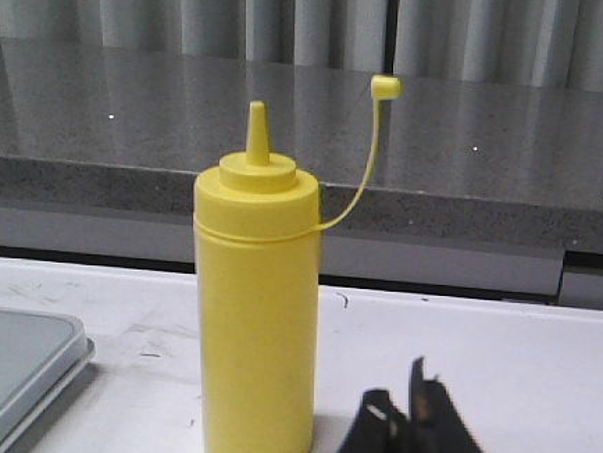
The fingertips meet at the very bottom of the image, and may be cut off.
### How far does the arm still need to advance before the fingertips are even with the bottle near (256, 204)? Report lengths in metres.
The bottle near (256, 204): 0.207 m.

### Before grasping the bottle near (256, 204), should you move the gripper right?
no

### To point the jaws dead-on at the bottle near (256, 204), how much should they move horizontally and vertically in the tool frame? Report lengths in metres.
Move 0.068 m to the left and 0.020 m down.

